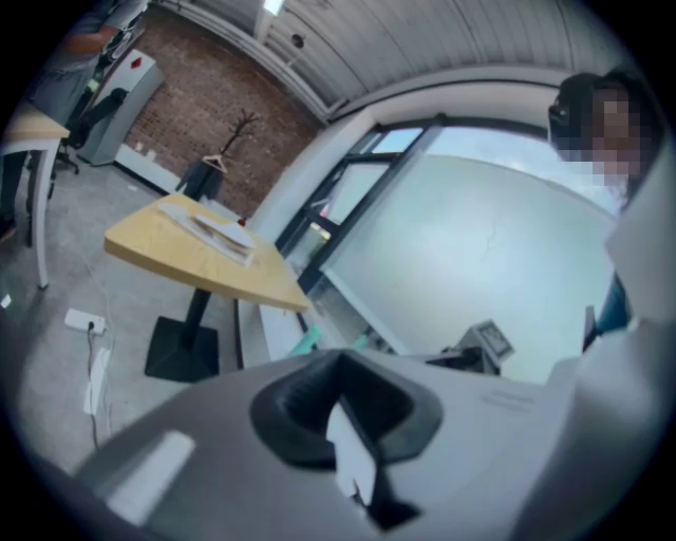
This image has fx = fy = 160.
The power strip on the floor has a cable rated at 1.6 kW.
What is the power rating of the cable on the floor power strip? 1.6 kW
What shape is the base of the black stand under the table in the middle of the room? Flat and four-sided
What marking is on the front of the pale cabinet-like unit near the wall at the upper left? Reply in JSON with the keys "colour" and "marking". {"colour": "red", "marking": "diamond"}
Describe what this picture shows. A fisheye view of an indoor room with a light wooden table on a black stand, a brick wall, large windows partly covered by a pale screen, and people at the edges.
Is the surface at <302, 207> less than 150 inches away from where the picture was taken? Yes
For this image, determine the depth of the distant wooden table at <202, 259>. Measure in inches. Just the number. 13.7
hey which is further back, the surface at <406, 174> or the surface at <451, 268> surface at <406, 174>
